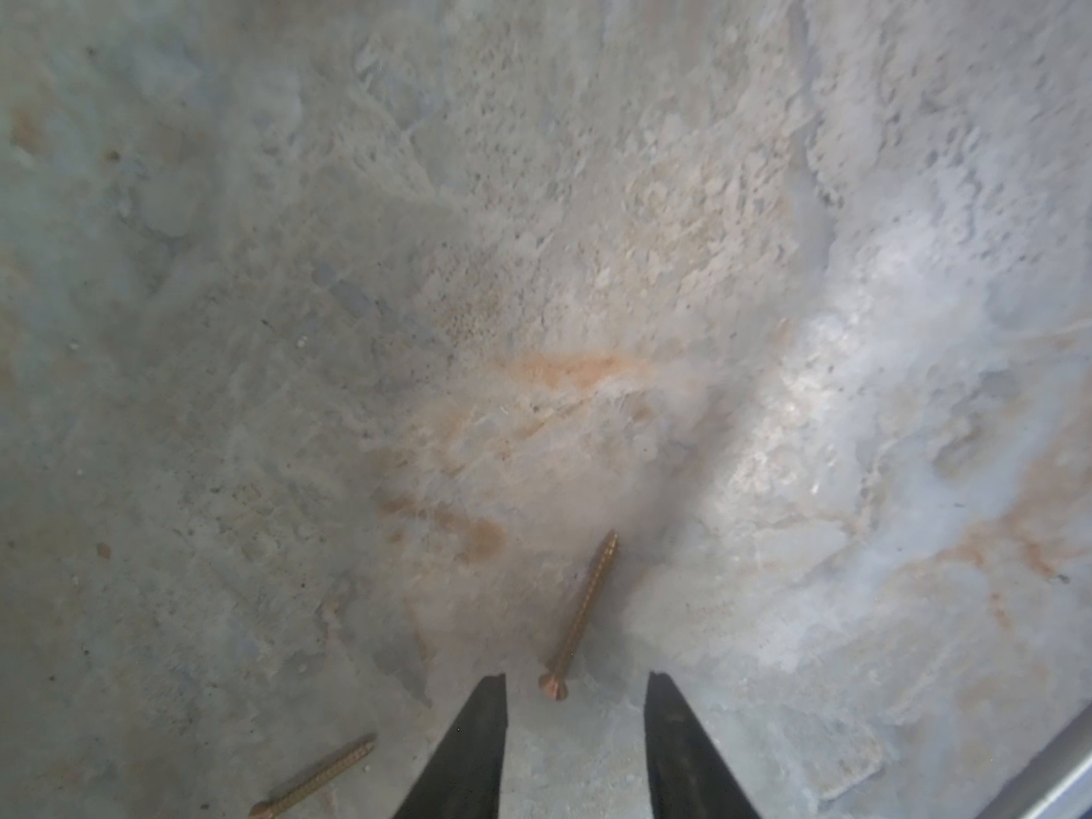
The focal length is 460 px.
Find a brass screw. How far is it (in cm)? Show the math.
Pixel: (555, 680)
Edge pixels: (549, 697), (605, 537)
Span in pixels = sqrt((605 - 549)^2 + (697 - 537)^2) = 170 px
Physical span ≈ 4.0 cm
Depth = focal length * physical span / span in pixels = 460 * 4.0 / 170 = 10.8 cm
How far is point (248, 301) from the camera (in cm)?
10.1
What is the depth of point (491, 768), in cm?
7.4
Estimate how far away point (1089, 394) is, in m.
0.092
